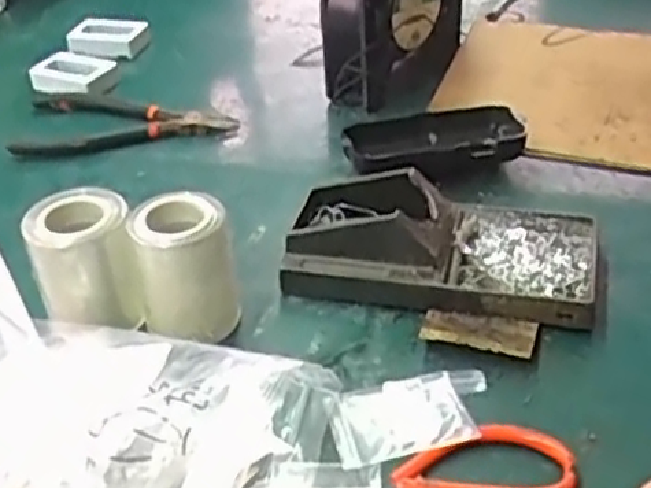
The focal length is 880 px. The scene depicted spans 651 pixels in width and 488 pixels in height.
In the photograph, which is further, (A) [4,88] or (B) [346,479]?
(A) [4,88]

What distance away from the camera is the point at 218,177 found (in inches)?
22.61

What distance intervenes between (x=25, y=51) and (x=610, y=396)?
57.2cm

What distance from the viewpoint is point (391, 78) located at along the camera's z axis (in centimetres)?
63.5

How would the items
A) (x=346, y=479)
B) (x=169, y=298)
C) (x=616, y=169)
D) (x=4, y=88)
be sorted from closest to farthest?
(x=346, y=479)
(x=169, y=298)
(x=616, y=169)
(x=4, y=88)

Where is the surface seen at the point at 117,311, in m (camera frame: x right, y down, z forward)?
(-0.107, 0.035, 0.451)

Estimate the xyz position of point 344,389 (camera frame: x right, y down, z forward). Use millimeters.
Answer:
(9, 68, 415)

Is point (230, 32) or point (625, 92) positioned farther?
point (230, 32)

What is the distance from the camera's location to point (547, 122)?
0.589m

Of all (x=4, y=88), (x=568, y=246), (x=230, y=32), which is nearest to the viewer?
(x=568, y=246)

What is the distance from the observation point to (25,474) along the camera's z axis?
360 mm

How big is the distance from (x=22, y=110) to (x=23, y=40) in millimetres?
157

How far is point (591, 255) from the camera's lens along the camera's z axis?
472mm

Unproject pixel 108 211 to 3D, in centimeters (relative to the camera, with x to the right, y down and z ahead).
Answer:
(-10.9, -1.6, 44.1)

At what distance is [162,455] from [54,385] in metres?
0.111

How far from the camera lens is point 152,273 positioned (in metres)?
0.420

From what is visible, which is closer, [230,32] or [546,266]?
[546,266]

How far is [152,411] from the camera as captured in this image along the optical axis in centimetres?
31.2

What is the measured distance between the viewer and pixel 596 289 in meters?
0.453

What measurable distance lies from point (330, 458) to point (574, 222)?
0.666ft

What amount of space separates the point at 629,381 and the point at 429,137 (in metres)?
0.217

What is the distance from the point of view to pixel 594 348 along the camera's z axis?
43.0 cm

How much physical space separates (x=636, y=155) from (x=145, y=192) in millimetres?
312
